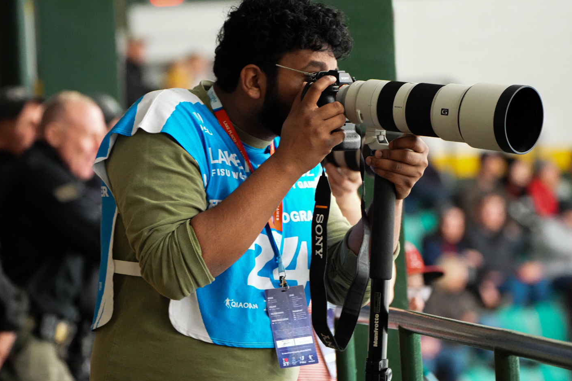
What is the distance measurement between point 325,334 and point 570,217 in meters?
12.2

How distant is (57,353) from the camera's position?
22.2ft

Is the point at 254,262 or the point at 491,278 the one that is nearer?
the point at 254,262

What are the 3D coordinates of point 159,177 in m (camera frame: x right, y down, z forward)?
(-0.23, -0.02, 2.63)

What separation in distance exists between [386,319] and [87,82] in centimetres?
868

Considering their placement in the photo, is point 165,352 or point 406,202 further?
point 406,202

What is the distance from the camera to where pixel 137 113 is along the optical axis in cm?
276

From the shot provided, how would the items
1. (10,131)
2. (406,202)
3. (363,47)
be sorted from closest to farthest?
(363,47), (10,131), (406,202)

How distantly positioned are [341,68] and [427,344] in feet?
17.4

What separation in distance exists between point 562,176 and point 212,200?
1541 cm

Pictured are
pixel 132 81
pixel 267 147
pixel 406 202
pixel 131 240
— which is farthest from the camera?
pixel 132 81

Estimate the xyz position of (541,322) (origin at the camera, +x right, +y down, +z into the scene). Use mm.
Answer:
(2228, 1149, 12517)

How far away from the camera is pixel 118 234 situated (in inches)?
113

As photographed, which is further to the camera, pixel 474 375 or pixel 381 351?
pixel 474 375

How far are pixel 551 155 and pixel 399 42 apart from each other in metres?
2.51

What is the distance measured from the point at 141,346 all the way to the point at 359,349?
5.26 feet

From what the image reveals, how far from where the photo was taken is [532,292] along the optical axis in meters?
12.9

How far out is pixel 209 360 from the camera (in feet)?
9.09

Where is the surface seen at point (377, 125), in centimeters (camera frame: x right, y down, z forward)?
(18, -13, 285)

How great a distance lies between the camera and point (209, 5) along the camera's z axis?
2190 cm

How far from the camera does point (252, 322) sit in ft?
9.38

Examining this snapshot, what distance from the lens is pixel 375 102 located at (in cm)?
280

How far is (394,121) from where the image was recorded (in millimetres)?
2770
